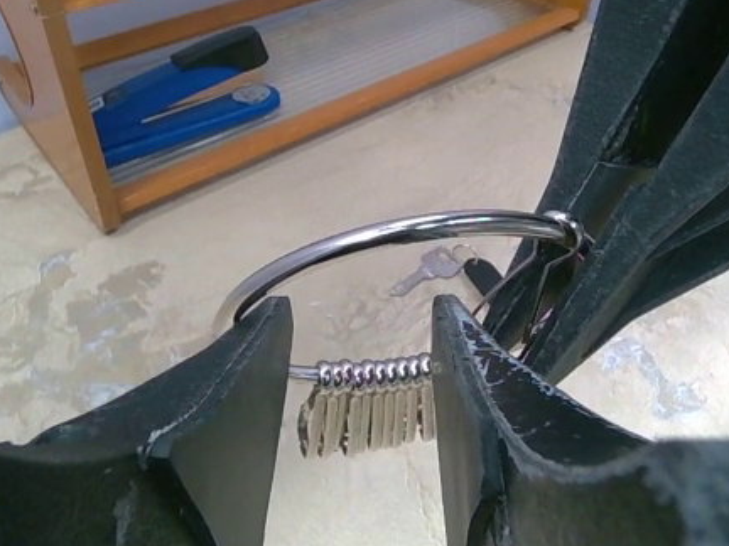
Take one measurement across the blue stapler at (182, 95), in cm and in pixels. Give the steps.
Real span ≈ 5.7 cm
Edge pixels: (170, 60), (197, 138)
Span in the image = sqrt((197 - 170)^2 + (138 - 60)^2) = 83 px
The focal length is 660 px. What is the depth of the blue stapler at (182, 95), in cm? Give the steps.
Distance from the camera = focal length * real span / span in the image = 660 * 5.7 / 83 = 45.3 cm
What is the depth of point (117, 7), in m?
0.53
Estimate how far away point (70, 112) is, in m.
0.34
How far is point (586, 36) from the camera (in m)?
0.66
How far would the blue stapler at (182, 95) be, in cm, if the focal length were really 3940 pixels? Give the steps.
Distance from the camera = focal length * real span / span in the image = 3940 * 5.7 / 83 = 270.6 cm
